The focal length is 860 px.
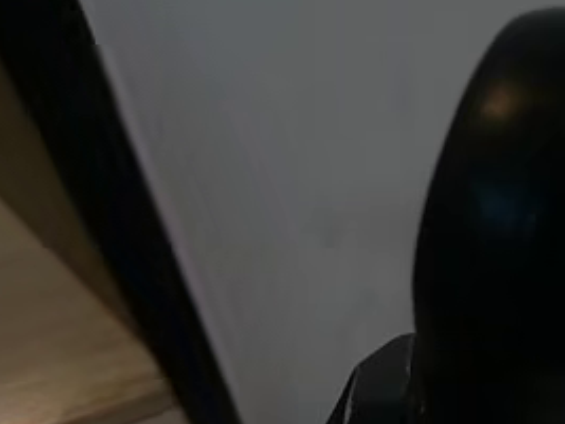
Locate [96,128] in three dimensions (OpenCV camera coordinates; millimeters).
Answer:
(-74, -34, 361)

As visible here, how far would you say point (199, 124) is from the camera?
14.89 inches

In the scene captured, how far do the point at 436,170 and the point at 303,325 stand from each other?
470 mm

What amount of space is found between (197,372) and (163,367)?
0.89 inches

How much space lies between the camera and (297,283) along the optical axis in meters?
0.494

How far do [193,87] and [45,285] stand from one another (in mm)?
637

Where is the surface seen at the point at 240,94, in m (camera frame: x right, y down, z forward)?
(-0.017, -0.050, 0.371)

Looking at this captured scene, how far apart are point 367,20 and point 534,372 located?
1.014ft

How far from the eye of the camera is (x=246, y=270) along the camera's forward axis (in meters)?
0.471

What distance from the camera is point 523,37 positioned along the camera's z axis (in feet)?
0.222

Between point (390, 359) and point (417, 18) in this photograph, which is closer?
point (390, 359)

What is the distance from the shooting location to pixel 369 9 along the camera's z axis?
355mm

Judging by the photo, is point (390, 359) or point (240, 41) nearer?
point (390, 359)

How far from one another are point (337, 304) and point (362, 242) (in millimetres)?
60

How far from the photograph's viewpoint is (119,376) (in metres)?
0.887

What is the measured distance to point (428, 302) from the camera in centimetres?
7.0

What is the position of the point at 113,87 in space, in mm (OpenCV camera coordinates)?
(-65, -49, 349)

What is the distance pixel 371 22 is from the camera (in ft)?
1.182

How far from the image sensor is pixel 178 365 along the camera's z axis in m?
0.522

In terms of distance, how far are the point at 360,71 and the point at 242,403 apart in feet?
0.937
